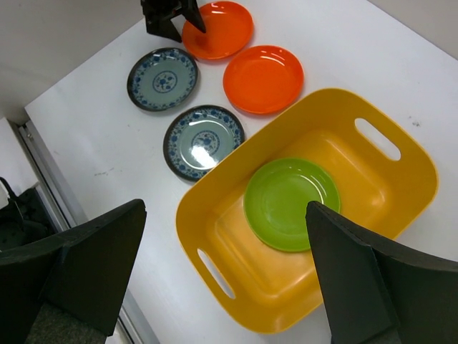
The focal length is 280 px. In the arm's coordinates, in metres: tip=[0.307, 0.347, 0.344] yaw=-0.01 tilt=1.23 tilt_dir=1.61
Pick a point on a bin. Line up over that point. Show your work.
Bin: pixel (401, 201)
Going straight down, the gripper lands at: (263, 250)
Error right in the image ~ 0.201 m
Error up in the image ~ 0.063 m
Image right, in the arm's axes = (cos(yaw), sin(yaw)) = (cos(-0.01), sin(-0.01)) = (1.000, -0.010)
Image up, in the arm's axes = (-sin(yaw), cos(yaw)) = (0.010, 1.000)
Move = error right * image right + error up * image up = 0.201 * (1.000, -0.010) + 0.063 * (0.010, 1.000) = (0.202, 0.061) m
Goal = tip + move = (0.307, 0.347) + (0.202, 0.061) = (0.509, 0.408) m
Distance to move = sqrt(0.202**2 + 0.061**2) = 0.211 m
Already lined up (within 0.02 m)? 0.211 >= 0.02, so no
